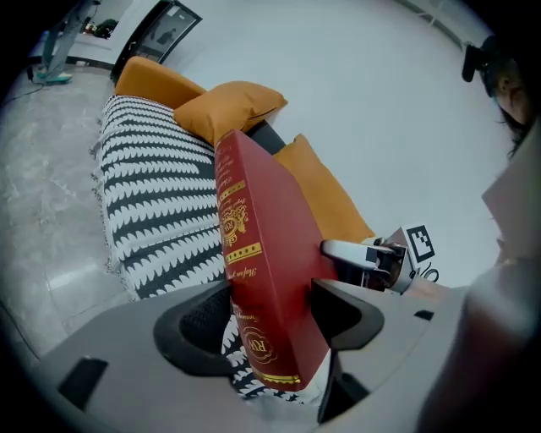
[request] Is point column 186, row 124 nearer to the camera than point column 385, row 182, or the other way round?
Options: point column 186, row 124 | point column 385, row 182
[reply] point column 186, row 124
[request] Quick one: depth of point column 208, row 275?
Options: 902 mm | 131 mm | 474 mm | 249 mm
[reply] 249 mm
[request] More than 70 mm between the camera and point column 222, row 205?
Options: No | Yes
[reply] Yes
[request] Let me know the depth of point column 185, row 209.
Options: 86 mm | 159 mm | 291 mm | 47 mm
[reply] 291 mm
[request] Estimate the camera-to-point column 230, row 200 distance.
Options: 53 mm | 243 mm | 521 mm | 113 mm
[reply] 113 mm
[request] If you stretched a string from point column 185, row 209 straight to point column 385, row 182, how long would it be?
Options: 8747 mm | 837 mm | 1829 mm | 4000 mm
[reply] 837 mm
